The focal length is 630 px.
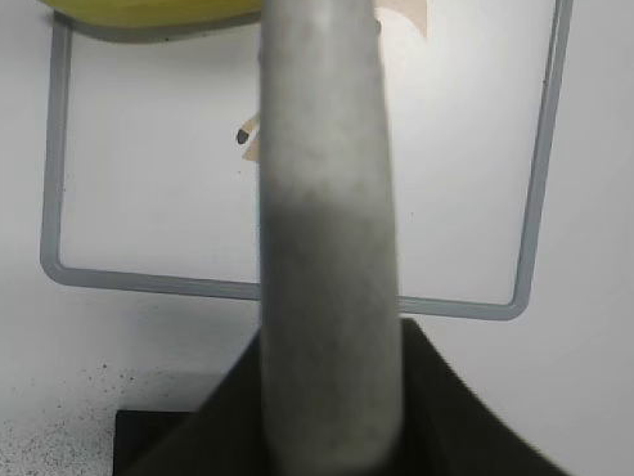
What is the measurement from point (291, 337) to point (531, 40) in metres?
0.246

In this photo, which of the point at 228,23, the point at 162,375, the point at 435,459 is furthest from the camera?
the point at 162,375

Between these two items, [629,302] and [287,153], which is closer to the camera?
[287,153]

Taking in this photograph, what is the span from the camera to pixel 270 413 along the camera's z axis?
0.088 metres

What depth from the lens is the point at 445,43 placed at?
280mm

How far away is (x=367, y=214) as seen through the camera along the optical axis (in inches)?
3.16

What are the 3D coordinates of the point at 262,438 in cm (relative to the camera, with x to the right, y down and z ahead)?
(-0.7, 2.6, 8.4)

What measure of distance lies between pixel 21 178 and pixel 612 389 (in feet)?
0.962

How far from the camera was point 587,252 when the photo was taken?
296 millimetres

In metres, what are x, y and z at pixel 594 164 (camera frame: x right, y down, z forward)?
(0.130, -0.035, 0.291)

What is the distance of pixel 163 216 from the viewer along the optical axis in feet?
0.936

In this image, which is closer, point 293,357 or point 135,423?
point 293,357

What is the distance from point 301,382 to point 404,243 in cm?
21.4

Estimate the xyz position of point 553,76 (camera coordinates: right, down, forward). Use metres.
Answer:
(0.108, -0.073, 0.284)

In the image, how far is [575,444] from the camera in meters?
0.308

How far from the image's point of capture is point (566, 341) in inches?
11.86

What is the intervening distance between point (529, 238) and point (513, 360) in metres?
0.060

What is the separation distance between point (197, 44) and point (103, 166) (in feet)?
0.221

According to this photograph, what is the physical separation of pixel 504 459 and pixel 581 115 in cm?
25.1

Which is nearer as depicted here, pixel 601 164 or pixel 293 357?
pixel 293 357

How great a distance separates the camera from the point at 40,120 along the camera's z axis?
0.931 feet

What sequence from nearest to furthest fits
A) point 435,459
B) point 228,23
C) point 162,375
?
point 435,459 → point 228,23 → point 162,375

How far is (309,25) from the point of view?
80mm
